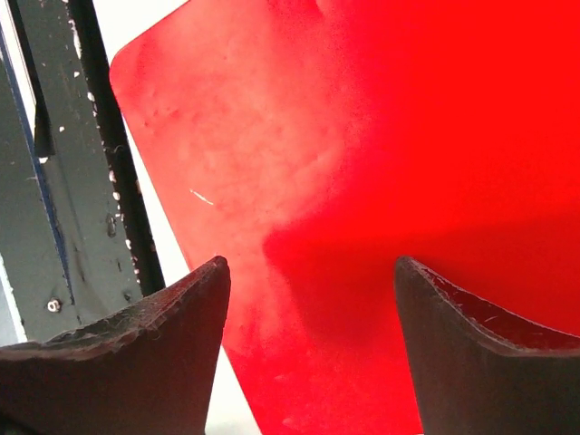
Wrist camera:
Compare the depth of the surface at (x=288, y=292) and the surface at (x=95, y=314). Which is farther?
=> The surface at (x=95, y=314)
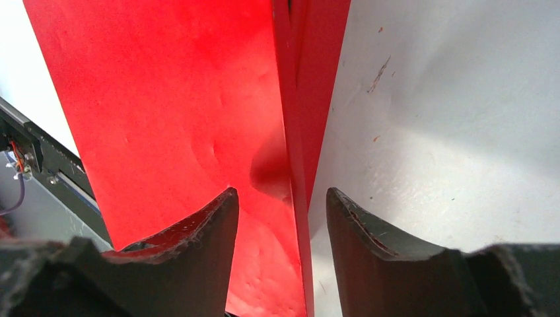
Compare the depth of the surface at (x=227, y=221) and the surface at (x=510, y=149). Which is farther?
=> The surface at (x=510, y=149)
